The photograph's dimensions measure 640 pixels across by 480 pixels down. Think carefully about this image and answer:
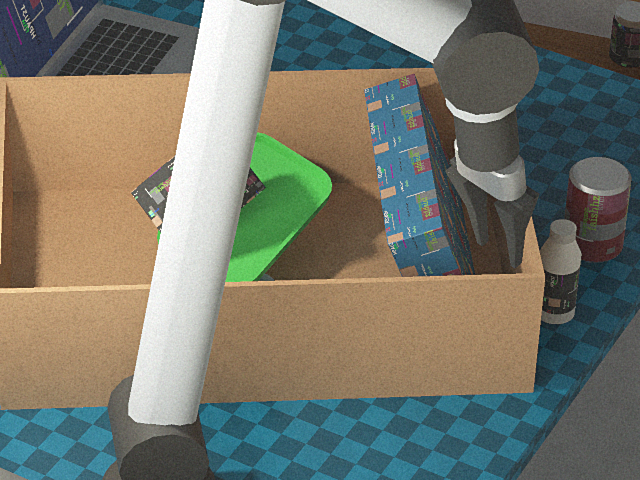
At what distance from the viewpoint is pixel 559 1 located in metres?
4.984

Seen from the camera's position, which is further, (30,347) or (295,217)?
(295,217)

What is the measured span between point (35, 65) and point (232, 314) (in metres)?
0.668

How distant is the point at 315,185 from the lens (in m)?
3.051

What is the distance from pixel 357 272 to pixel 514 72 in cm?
73.4

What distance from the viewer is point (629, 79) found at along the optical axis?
340.0cm

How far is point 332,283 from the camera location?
9.161 feet

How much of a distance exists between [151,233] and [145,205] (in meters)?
0.231

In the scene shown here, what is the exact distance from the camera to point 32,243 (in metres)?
3.097

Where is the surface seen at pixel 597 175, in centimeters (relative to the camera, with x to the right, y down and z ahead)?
(32.9, -7.7, 305.4)

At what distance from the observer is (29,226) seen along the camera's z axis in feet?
10.242

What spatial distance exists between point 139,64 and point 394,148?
0.527 m

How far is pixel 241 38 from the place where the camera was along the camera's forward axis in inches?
92.64

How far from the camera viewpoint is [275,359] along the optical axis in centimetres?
285.5

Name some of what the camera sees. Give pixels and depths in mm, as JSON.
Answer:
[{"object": "can", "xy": [598, 207], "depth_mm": 3042}]

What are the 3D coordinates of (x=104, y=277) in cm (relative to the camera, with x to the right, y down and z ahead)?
(-25.5, 4.4, 305.0)

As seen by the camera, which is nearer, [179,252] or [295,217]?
[179,252]

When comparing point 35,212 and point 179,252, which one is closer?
point 179,252
